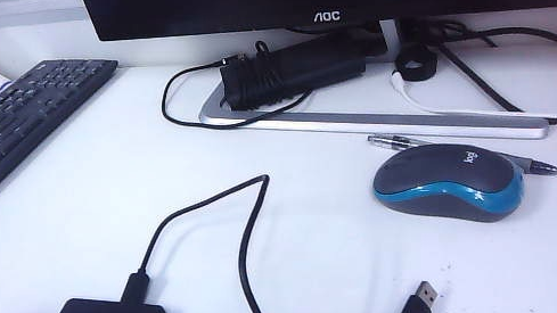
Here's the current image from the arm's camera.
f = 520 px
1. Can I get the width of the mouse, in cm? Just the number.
5.0
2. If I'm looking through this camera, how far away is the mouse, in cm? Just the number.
34.9
